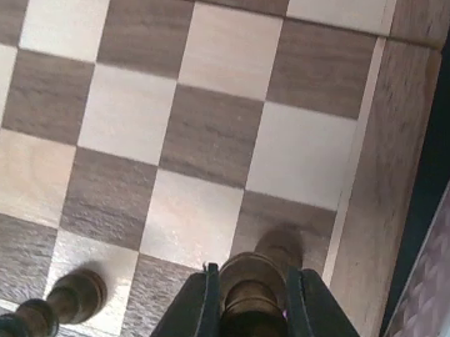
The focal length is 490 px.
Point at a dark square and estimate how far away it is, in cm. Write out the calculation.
Pixel: (213, 126)
Edges: (167, 126), (254, 145)
Apparent size = √((254 - 167)² + (145 - 126)²) = 89 px
Physical size ≈ 3.0 cm
Depth = focal length · physical size / apparent size = 490 · 3.0 / 89 = 16.5 cm
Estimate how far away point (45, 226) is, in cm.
17.1
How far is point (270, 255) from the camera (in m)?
0.15
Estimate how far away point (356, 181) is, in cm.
15.6
